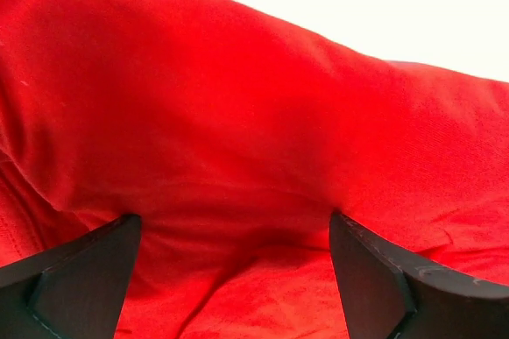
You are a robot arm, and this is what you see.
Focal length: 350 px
> Point to a red cloth. Not visible? Then just say "absent".
(259, 152)
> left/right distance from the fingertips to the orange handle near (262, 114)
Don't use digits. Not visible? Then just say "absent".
absent
